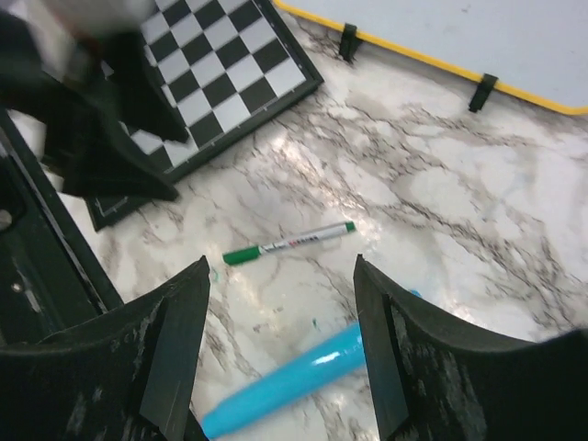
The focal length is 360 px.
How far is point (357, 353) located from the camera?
303mm

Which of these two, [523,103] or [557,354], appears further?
[523,103]

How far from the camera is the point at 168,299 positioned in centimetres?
9.9

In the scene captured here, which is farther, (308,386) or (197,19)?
(197,19)

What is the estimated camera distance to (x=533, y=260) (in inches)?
12.34

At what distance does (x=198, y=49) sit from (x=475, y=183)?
1.161 ft

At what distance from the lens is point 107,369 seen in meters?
0.064

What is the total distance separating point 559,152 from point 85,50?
38.5 cm

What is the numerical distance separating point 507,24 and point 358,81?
145 millimetres

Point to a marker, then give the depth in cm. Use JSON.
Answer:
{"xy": [290, 243], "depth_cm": 37.3}

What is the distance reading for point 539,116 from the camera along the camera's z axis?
0.338 metres

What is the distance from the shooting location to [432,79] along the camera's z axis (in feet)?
1.227

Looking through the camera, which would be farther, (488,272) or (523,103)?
(523,103)

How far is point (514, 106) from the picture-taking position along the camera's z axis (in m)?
0.346

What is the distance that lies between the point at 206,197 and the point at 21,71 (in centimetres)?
22.4

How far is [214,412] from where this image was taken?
33.6cm

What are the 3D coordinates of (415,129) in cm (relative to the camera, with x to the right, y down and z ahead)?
(12.2, -9.5, 36.8)

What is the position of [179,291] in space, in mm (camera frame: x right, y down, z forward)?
(-35, 21, 108)
